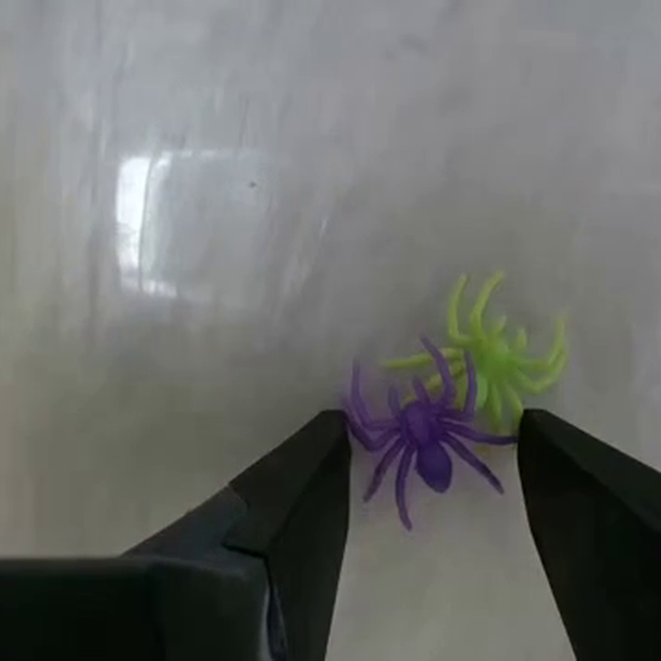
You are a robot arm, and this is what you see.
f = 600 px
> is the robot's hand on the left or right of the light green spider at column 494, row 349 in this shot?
left
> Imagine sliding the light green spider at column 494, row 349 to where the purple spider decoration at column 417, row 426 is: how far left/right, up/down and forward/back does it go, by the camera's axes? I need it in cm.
left 1.4, down 1.3 and back 0.1
